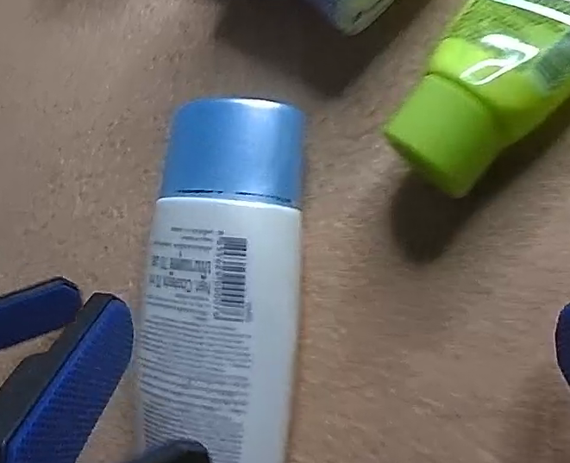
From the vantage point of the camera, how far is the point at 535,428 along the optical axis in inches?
4.78

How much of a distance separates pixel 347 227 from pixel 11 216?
16.4cm

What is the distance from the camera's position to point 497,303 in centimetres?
13.1

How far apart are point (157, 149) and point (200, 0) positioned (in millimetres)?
62

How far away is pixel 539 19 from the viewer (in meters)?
0.120

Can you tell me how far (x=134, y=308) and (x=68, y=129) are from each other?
0.288ft

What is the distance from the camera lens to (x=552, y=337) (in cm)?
12.3

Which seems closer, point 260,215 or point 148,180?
point 260,215

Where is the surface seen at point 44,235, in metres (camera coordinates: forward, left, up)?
(0.213, 0.103, -0.005)

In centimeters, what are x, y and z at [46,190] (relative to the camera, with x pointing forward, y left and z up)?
(21.7, 10.5, 1.5)

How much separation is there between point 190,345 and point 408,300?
0.196 ft

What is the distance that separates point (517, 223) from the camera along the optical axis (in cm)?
13.2

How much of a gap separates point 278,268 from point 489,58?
0.076 meters

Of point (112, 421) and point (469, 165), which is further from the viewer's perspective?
point (112, 421)

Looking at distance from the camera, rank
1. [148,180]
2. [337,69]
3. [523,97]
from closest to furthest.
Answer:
[523,97] → [337,69] → [148,180]

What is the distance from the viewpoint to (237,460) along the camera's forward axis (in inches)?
5.31

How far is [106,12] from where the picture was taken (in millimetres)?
222

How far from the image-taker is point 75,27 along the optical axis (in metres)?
0.231

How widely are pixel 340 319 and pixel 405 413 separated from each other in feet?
0.107

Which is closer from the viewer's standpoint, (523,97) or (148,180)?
(523,97)

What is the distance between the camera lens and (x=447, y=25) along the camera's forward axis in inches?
5.84

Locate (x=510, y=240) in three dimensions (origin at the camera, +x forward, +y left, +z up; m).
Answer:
(0.132, -0.059, -0.004)

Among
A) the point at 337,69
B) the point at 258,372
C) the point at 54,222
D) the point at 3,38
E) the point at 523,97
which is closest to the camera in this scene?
the point at 523,97
